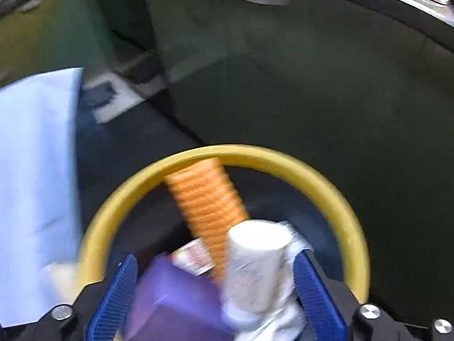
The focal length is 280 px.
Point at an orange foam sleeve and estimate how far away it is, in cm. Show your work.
Location: (205, 194)
Edge pixels: (190, 230), (242, 203)
Size in the image = √((242 − 190)² + (230 − 203)²) = 59 px
Actual size ≈ 5.2 cm
Depth = focal length × actual size ÷ size in the image = 280 × 5.2 ÷ 59 = 24.7 cm
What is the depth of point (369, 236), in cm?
57.6
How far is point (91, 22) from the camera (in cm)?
134.2
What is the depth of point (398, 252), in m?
0.509
